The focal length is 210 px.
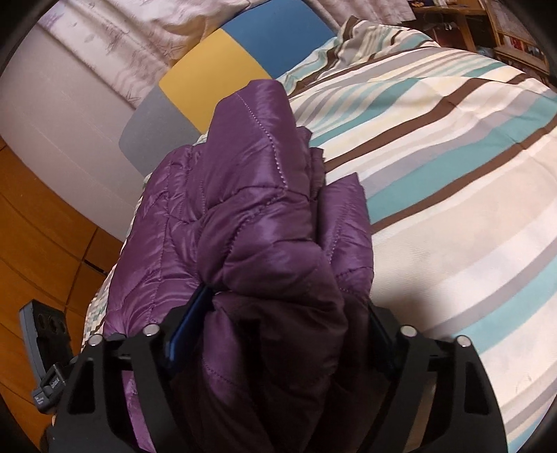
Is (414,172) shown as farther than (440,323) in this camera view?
Yes

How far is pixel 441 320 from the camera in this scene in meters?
0.079

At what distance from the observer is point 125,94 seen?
74.9cm

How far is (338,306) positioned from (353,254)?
0.042 metres

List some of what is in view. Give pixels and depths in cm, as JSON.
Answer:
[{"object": "headboard", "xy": [222, 70], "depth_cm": 67.4}, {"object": "jacket", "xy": [264, 216], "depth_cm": 8.4}]

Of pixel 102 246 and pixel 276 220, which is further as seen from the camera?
pixel 102 246

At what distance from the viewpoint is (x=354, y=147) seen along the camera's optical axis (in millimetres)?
185

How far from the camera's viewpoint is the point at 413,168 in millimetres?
134

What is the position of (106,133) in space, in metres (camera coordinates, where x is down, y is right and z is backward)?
(-0.639, -1.091, -0.922)

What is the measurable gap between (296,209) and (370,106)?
19.9cm

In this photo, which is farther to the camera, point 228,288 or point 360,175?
point 360,175

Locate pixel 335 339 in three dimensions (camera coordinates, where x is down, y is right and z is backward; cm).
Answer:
(4.1, 2.2, -7.4)

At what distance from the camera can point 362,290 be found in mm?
103

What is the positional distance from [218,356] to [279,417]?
0.119ft

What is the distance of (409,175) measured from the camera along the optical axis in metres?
0.134

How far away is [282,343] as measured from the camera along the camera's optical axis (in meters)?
0.070

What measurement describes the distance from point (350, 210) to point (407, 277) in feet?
0.180

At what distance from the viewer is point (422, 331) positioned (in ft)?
0.270
